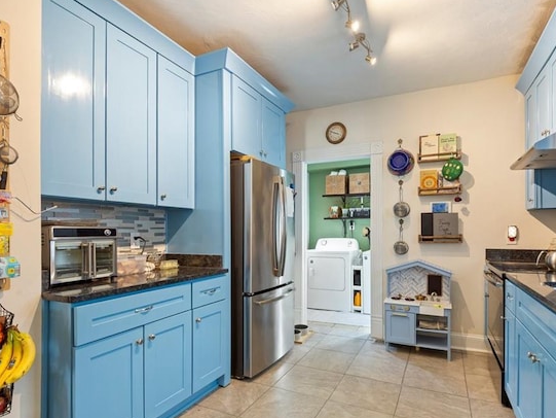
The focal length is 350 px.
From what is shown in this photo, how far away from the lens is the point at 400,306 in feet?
10.6

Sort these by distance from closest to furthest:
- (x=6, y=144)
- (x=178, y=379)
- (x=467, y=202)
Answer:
(x=6, y=144) < (x=178, y=379) < (x=467, y=202)

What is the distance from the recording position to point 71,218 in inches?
85.4

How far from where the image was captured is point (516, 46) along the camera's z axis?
268 cm

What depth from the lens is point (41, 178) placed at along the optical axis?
169 centimetres

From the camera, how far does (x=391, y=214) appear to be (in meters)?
3.64

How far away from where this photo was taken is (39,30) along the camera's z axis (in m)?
1.64

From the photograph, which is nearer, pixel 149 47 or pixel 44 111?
pixel 44 111

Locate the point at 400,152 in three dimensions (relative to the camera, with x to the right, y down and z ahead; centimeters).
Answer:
(125, -57, 356)

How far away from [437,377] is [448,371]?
0.19 meters

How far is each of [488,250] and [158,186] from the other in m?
2.96

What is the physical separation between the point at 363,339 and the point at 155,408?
2.35m

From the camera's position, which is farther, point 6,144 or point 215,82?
point 215,82

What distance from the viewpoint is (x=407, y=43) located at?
104 inches

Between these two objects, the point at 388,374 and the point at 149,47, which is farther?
the point at 388,374

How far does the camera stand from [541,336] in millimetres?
1561

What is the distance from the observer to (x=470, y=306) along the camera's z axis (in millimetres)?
3337

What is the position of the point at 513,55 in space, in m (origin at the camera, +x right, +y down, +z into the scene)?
(1.90, -1.24, 2.82)

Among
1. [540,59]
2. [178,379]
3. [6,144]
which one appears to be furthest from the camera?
[540,59]

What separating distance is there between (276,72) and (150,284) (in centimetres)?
217

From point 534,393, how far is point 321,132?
306cm

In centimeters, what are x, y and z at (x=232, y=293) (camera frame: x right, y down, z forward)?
(-36, 67, 275)

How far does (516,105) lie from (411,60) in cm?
114
